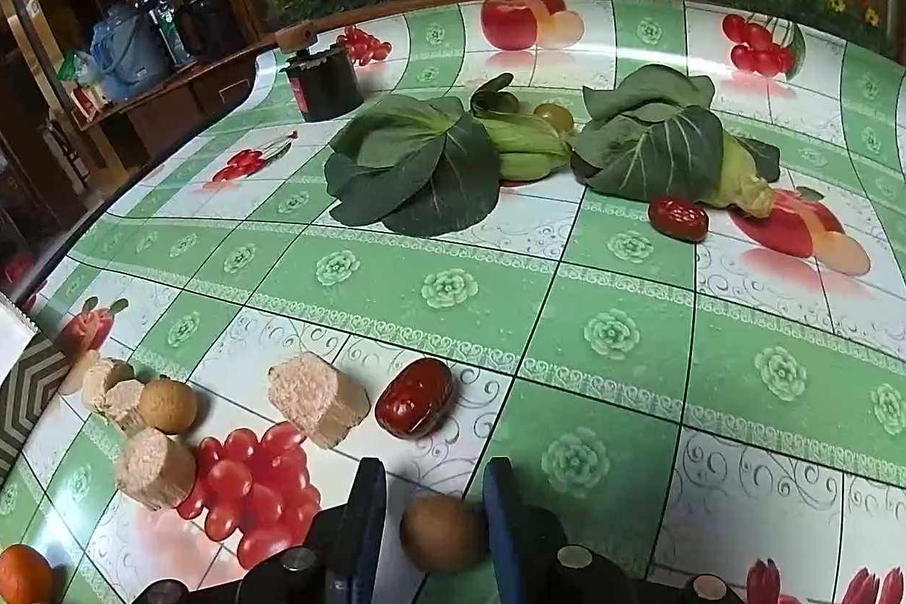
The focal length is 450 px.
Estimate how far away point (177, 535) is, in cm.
14.0
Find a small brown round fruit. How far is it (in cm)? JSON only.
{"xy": [442, 531], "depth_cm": 11.0}
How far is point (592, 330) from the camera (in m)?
0.15
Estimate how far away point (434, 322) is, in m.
0.17
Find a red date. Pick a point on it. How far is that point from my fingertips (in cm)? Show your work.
Where the fingertips would meet: pixel (429, 484), depth ≈ 12.9 cm
Red date: pixel (414, 396), depth ≈ 13.5 cm
Forward = object depth - fingertip depth = 13.5 - 12.9 = 0.6 cm
Right of the fingertips ≈ -0.5 cm
Down from the fingertips ≈ -2.6 cm
Distance = sqrt(forward^2 + right^2 + down^2) = sqrt(0.6^2 + (-0.5)^2 + (-2.6)^2) = 2.7 cm
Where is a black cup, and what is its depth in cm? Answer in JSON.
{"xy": [324, 82], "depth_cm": 31.6}
